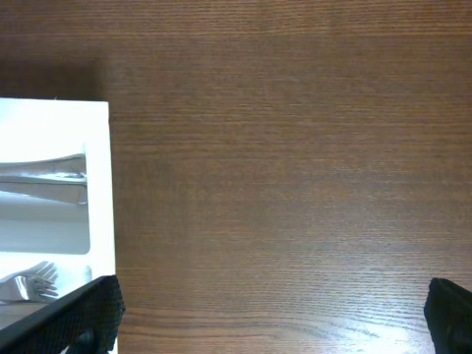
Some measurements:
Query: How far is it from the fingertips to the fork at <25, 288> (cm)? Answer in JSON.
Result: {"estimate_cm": 30.4}
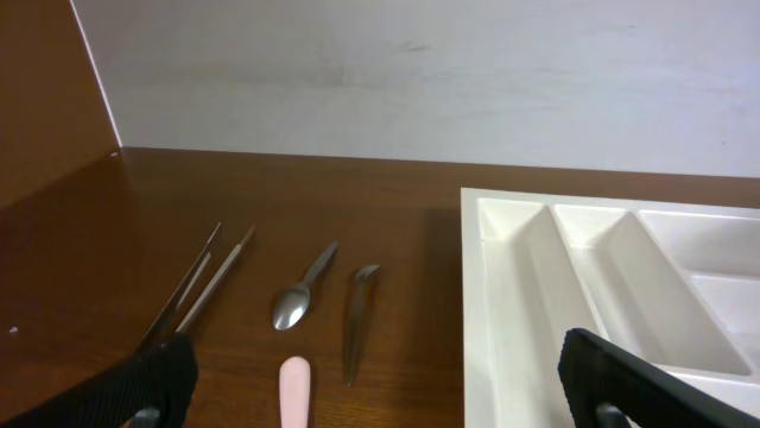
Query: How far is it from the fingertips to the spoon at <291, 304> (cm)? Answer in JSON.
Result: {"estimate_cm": 25.6}
